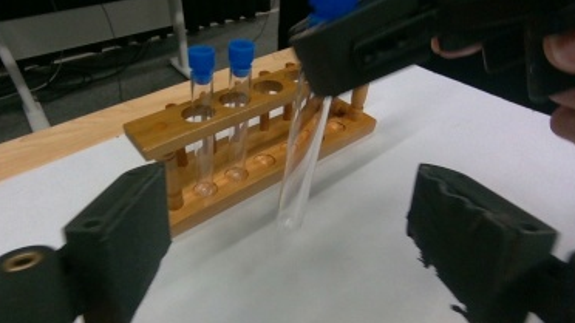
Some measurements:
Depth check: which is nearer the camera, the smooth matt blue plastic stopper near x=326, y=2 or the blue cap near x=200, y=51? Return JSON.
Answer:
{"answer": "smooth matt blue plastic stopper"}
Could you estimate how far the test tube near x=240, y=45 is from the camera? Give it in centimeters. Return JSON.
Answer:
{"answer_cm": 20.9}
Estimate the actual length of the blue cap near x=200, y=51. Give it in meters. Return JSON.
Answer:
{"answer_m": 0.023}
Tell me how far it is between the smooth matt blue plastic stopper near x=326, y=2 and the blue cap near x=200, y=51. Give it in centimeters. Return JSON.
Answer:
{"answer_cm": 10.9}
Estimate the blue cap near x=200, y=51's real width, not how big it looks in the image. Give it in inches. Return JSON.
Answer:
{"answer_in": 0.6}
